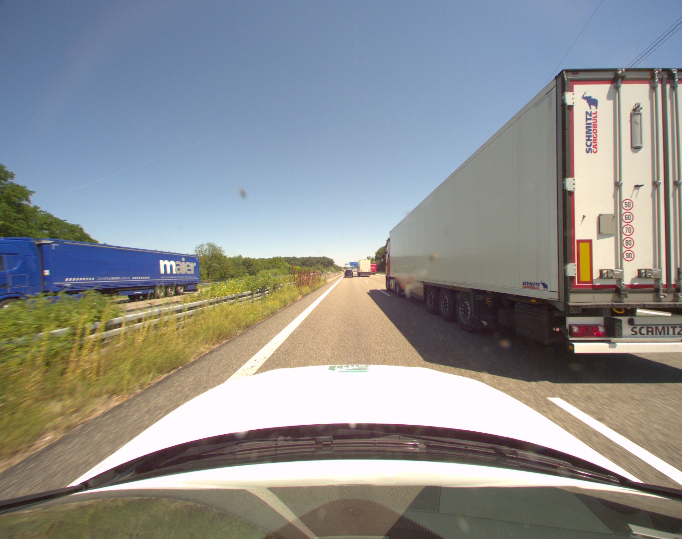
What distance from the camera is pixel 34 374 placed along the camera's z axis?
8.88 ft

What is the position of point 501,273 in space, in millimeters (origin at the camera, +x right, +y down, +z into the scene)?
(2778, 99, 4561)

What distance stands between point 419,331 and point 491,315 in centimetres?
163

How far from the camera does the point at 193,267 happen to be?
26.3m

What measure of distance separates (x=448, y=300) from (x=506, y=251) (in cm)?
315

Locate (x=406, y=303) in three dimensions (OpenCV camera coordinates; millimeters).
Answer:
(2672, 1554, 11235)

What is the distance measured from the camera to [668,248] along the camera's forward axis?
7.44 feet

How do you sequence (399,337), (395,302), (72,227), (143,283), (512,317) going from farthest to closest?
(72,227) → (143,283) → (395,302) → (399,337) → (512,317)

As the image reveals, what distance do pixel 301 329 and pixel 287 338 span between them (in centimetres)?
79

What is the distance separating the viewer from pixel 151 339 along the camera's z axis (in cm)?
454

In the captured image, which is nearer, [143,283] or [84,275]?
[84,275]

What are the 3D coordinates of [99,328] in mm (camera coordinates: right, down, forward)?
(-3499, 840, 3622)

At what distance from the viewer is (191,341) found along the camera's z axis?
14.7 feet

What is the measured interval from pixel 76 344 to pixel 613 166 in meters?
6.91

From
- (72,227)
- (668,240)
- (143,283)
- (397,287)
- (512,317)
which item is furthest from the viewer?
(72,227)

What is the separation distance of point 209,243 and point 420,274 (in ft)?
263

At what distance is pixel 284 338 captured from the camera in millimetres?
5683

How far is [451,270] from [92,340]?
7.37 meters

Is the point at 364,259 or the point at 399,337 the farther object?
the point at 364,259

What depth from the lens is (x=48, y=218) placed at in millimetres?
56444

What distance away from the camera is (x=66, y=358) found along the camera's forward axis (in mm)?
3504

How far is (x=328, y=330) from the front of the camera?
6411 mm

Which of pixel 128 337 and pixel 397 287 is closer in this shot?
pixel 128 337
